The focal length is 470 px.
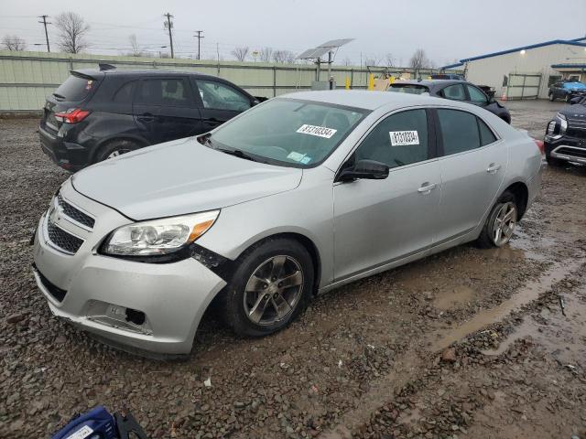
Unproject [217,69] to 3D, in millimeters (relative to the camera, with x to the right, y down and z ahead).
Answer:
(-3067, -6116, 18984)

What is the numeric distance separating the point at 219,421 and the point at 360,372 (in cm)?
89

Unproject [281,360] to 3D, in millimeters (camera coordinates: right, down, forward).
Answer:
(-71, 875, 2893)

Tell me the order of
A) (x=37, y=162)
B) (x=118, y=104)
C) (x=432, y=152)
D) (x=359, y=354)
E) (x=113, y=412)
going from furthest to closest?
(x=37, y=162), (x=118, y=104), (x=432, y=152), (x=359, y=354), (x=113, y=412)

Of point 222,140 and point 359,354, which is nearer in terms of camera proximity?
point 359,354

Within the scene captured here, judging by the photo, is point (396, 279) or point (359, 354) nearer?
point (359, 354)

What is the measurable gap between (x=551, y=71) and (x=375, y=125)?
46218mm

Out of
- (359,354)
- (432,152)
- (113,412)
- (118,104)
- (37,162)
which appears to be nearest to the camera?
(113,412)

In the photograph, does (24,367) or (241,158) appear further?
(241,158)

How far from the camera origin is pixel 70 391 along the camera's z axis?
100 inches

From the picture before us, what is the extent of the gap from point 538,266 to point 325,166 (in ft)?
8.74

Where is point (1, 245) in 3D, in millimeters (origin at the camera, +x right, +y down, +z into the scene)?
(-2741, 245, 4395)

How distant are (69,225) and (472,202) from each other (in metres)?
3.27

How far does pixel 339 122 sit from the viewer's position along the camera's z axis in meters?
3.56

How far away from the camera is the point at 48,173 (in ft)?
24.2

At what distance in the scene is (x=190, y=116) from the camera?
263 inches

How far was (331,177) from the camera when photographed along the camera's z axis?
3.16m

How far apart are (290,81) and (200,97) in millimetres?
15132

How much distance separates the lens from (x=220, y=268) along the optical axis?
2639 mm

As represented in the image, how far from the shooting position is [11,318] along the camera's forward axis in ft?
10.4

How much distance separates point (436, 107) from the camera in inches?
158

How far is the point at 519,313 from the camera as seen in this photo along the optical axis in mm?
3617

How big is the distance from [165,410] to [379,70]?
2587 centimetres
